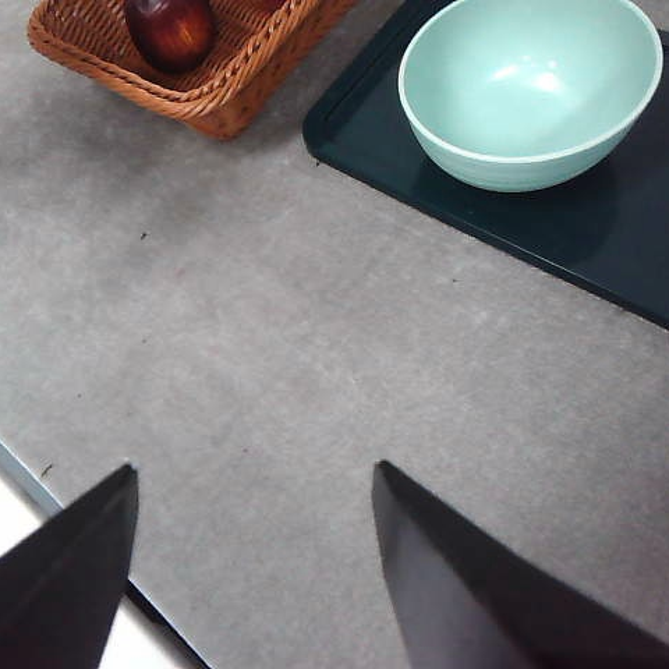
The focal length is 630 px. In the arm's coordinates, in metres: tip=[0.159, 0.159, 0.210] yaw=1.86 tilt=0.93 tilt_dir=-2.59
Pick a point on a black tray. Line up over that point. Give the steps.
Black tray: pixel (608, 230)
Where the gripper would land: (390, 598)
Offset right in the image ≈ 0.128 m
Offset up in the image ≈ 0.170 m
Image right, in the arm's axes = (cos(yaw), sin(yaw)) = (cos(1.86), sin(1.86)) = (-0.285, 0.958)
Image up, in the arm's axes = (-sin(yaw), cos(yaw)) = (-0.958, -0.285)
Move = offset right * image right + offset up * image up = 0.128 * (-0.285, 0.958) + 0.170 * (-0.958, -0.285) = (-0.199, 0.074) m
Target = tip + move = (0.159, 0.159) + (-0.199, 0.074) = (-0.040, 0.233) m
Length of the move = sqrt((-0.199)^2 + 0.074^2) = 0.212 m
Lined up before the move (within 0.02 m)? 0.212 >= 0.02, so no
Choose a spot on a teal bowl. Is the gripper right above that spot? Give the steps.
Teal bowl: pixel (521, 91)
Where the gripper would land: (390, 598)
Offset right in the image ≈ 0.105 m
Offset up in the image ≈ 0.269 m
Image right, in the arm's axes = (cos(yaw), sin(yaw)) = (cos(1.86), sin(1.86)) = (-0.285, 0.958)
Image up, in the arm's axes = (-sin(yaw), cos(yaw)) = (-0.958, -0.285)
Move = offset right * image right + offset up * image up = 0.105 * (-0.285, 0.958) + 0.269 * (-0.958, -0.285) = (-0.288, 0.024) m
Target = tip + move = (0.159, 0.159) + (-0.288, 0.024) = (-0.129, 0.183) m
Length of the move = sqrt((-0.288)^2 + 0.024^2) = 0.289 m
Lined up (within 0.02 m)? 0.289 >= 0.02, so no
